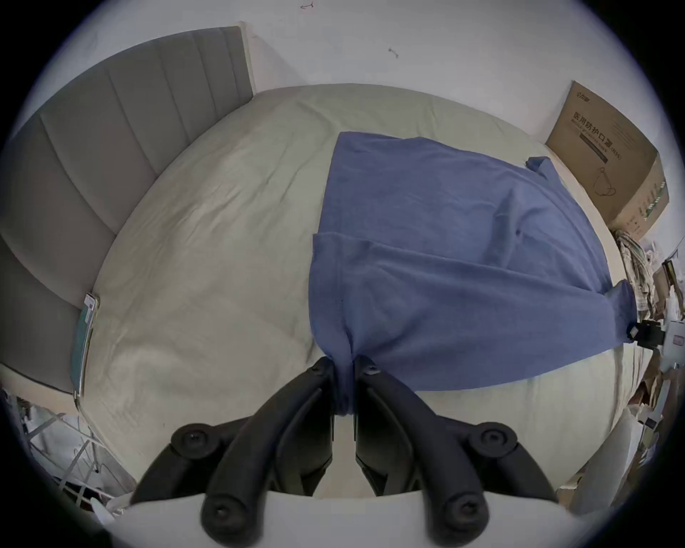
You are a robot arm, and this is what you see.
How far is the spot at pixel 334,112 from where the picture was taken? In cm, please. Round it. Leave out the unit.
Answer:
37
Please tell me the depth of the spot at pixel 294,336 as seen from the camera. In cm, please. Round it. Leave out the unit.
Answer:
15
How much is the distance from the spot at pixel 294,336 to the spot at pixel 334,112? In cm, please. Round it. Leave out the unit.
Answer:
48
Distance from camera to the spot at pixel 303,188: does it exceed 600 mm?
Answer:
no
